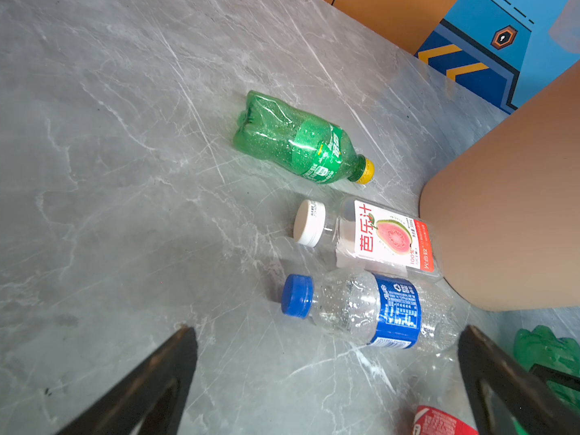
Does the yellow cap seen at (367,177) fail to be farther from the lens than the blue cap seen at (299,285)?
no
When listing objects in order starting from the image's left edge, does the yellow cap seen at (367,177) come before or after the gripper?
after
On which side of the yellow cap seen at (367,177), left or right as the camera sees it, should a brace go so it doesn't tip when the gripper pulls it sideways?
left
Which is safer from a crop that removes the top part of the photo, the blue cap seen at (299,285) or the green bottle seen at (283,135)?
the blue cap
